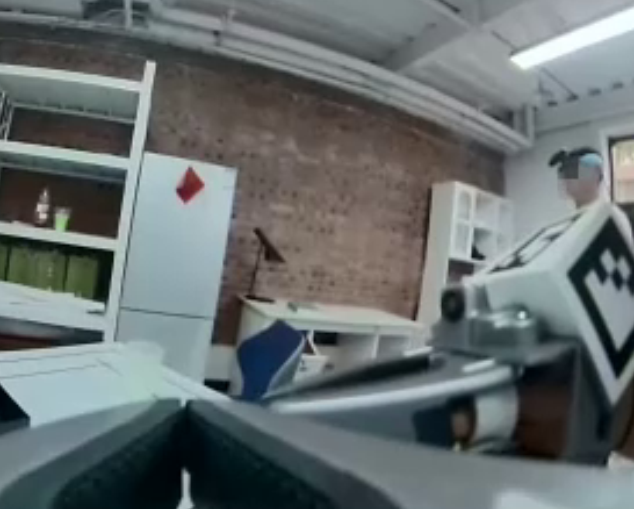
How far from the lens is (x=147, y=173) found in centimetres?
161.0

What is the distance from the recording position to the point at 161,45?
212.9cm

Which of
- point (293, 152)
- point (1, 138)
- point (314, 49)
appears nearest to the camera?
point (1, 138)

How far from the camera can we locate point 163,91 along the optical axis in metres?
2.170

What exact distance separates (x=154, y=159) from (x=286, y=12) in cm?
166.9

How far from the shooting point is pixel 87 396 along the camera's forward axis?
1.730ft

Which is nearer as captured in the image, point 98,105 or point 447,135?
point 98,105

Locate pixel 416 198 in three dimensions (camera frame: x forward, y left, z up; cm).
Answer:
(338.6, -92.8, 49.8)

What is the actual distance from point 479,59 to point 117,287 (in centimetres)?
330.9

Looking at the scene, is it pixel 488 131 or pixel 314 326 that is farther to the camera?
pixel 488 131

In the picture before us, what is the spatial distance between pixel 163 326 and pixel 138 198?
0.704 meters

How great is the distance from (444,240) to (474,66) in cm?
153.5

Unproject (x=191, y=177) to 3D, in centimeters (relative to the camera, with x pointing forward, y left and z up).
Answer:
(173.4, 63.9, 40.7)

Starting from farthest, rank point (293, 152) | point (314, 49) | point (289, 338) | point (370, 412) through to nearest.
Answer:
point (293, 152) → point (314, 49) → point (289, 338) → point (370, 412)

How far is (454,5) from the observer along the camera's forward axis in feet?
7.451

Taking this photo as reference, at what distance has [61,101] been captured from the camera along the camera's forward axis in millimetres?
1612

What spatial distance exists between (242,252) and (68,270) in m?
1.261

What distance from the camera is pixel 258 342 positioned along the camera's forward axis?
4.913ft

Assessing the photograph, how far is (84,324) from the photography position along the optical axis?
1.468 meters

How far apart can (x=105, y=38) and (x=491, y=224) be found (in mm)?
3753

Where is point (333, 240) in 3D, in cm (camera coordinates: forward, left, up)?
(295.0, -13.2, 11.2)

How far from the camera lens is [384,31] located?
261.2cm

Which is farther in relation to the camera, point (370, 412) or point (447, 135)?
point (447, 135)
